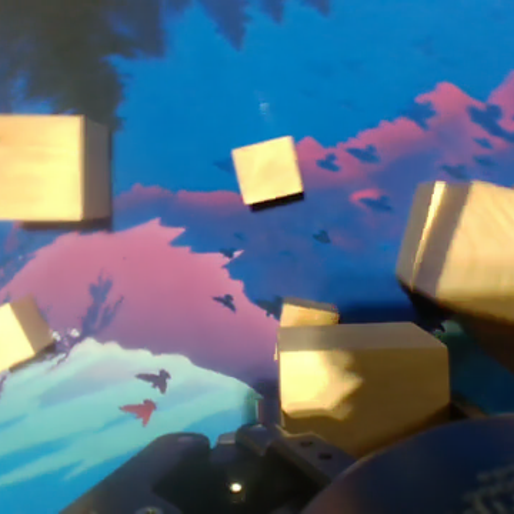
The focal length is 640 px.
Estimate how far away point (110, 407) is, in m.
0.370
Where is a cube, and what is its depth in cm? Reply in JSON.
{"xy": [43, 152], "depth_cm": 30.9}
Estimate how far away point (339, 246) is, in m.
0.354
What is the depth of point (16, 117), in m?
0.308
